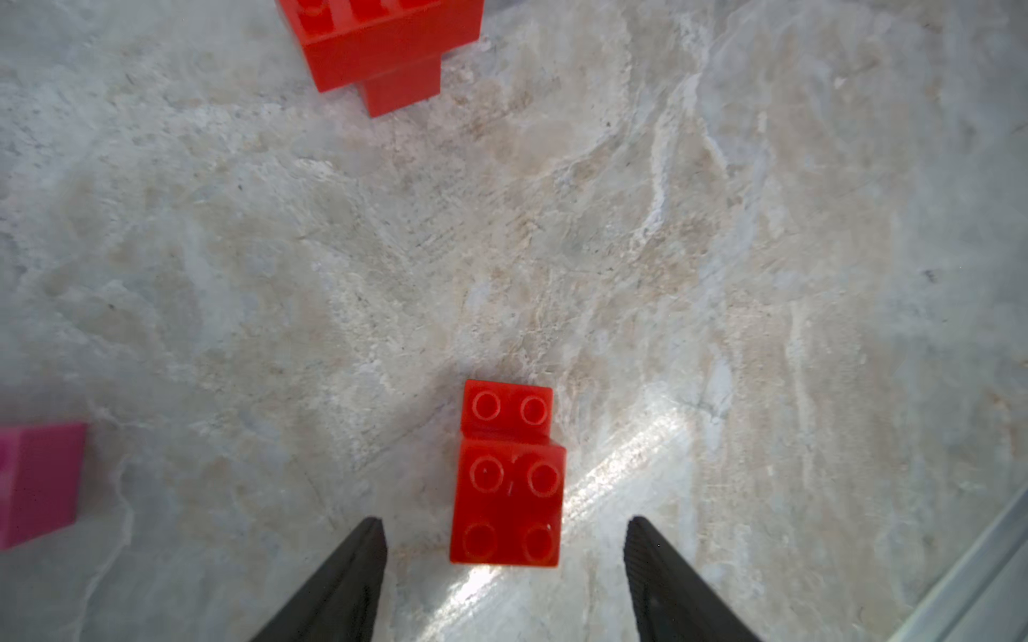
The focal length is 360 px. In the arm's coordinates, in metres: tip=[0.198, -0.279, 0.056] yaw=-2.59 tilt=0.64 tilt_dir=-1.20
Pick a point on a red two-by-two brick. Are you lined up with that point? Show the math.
Red two-by-two brick: pixel (508, 504)
Where the gripper would land if lowered straight down: (503, 521)
Offset right in the picture ≈ 0.002 m
Offset up in the picture ≈ 0.005 m
Picture right, in the arm's axes = (cos(yaw), sin(yaw)) = (cos(-2.59), sin(-2.59)) = (-0.852, -0.524)
Picture up, in the arm's axes = (-sin(yaw), cos(yaw)) = (0.524, -0.852)
Move = offset right * picture right + offset up * picture up = 0.002 * (-0.852, -0.524) + 0.005 * (0.524, -0.852) = (0.001, -0.005) m
Goal = tip + move = (0.198, -0.279) + (0.001, -0.005) = (0.199, -0.284) m
Length of the move = sqrt(0.001^2 + (-0.005)^2) = 0.005 m
Lined up (within 0.02 m)? 0.005 < 0.02, so yes
